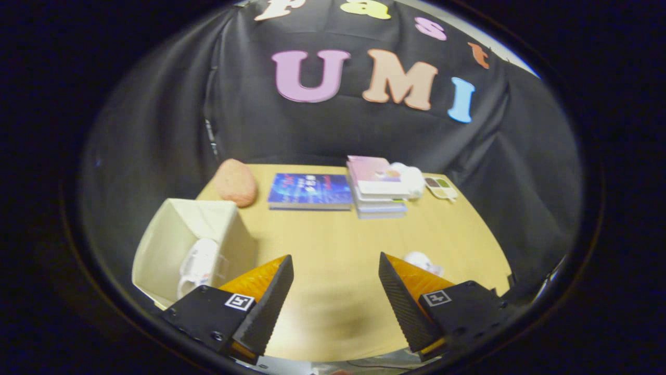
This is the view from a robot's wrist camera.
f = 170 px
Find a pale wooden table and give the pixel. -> (333, 245)
